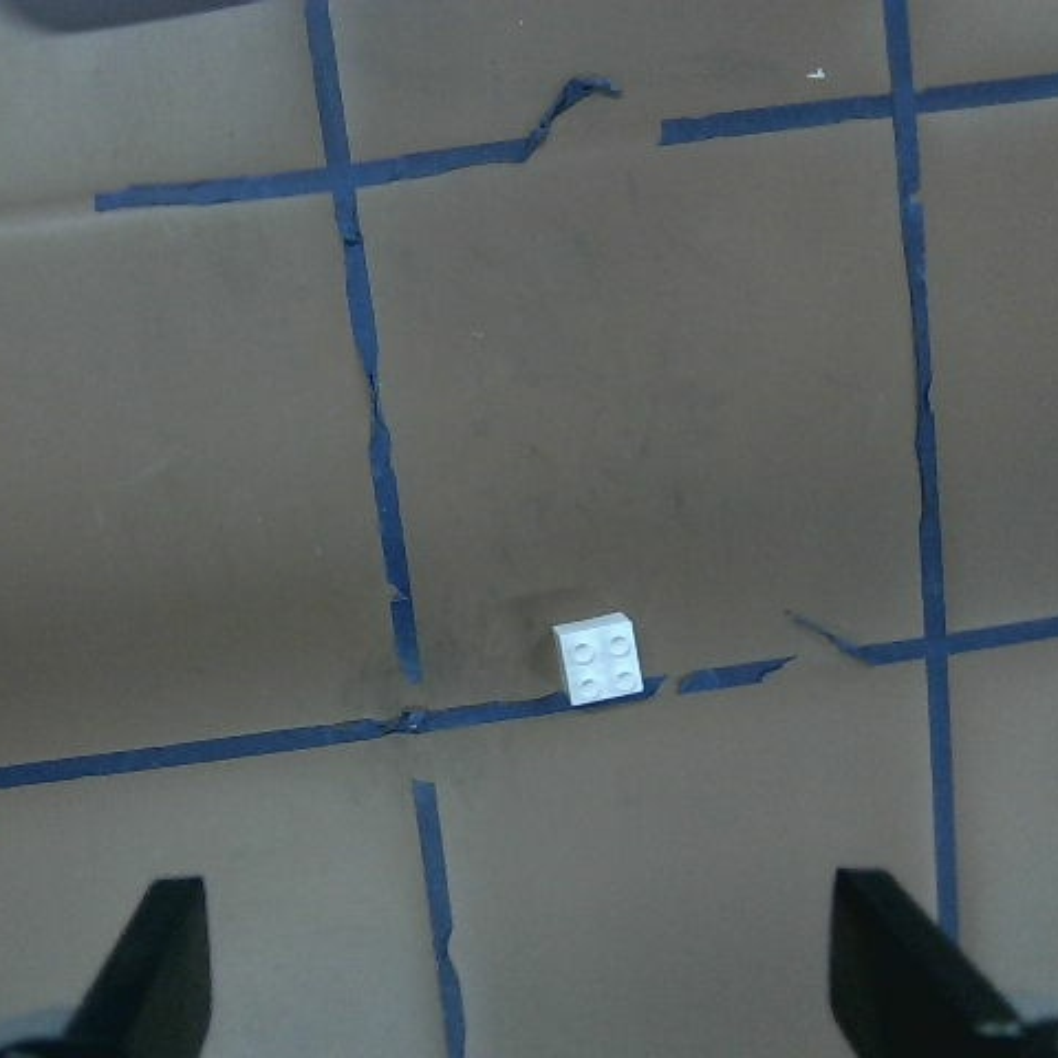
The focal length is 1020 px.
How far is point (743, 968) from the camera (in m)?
0.48
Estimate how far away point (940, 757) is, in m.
0.47
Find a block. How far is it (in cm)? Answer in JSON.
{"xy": [598, 651], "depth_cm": 43.6}
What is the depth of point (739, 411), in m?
0.45
